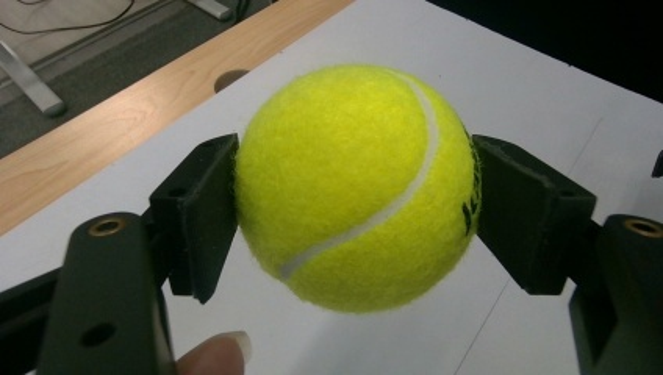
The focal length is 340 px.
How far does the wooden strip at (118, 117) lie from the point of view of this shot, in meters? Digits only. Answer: 0.346
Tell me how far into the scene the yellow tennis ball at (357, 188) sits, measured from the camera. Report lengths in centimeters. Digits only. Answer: 7.9
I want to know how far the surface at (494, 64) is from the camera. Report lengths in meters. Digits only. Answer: 0.369
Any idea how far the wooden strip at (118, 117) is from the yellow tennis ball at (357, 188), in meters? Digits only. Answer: 0.356
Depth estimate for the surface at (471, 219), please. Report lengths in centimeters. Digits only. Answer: 9.0
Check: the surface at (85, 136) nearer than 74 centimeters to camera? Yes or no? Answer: yes
